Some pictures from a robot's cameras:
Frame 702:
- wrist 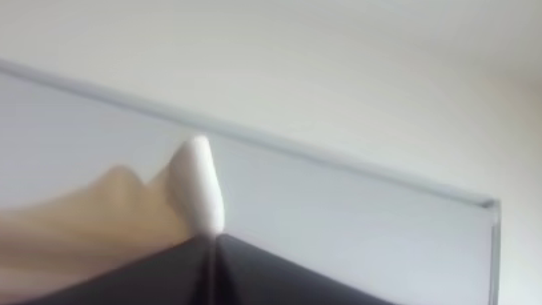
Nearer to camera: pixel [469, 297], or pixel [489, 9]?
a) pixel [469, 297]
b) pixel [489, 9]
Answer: a
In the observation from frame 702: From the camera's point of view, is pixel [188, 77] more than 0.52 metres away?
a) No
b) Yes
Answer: b
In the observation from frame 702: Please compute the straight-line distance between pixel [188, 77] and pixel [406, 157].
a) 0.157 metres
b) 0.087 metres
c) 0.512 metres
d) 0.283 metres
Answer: c
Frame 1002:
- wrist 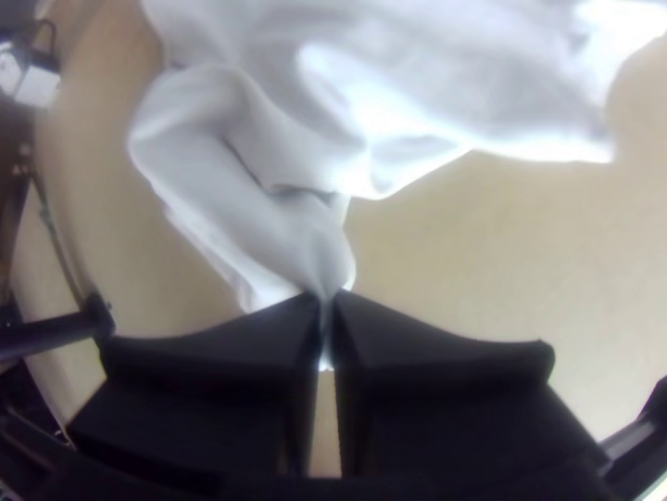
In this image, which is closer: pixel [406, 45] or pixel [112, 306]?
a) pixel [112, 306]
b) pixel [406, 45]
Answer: b
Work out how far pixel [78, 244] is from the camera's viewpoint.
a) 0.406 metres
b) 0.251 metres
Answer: b
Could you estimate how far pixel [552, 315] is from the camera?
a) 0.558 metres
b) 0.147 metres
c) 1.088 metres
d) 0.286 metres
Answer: b
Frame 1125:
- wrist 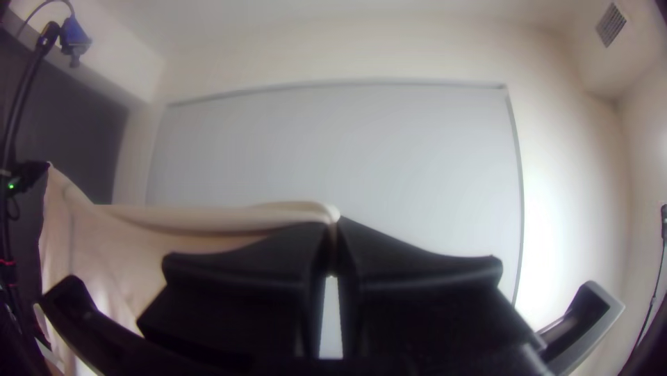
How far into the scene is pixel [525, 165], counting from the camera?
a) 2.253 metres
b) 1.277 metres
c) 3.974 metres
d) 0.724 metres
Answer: d
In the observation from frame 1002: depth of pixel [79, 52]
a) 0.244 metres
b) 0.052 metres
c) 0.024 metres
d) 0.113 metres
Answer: a
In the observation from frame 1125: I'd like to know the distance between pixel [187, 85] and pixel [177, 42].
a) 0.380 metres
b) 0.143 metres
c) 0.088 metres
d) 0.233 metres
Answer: a
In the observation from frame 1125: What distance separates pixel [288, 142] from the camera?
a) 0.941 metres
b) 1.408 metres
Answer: a
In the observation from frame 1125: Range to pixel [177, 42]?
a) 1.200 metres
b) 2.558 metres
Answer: a
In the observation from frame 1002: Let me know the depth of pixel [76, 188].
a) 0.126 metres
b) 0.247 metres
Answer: b
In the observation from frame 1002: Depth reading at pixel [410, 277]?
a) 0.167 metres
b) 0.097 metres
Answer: a
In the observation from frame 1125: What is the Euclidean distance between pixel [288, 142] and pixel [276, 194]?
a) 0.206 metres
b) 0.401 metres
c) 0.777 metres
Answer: a
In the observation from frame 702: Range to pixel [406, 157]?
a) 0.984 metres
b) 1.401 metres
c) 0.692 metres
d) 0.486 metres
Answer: a
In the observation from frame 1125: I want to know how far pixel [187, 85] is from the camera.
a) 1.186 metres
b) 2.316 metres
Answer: a
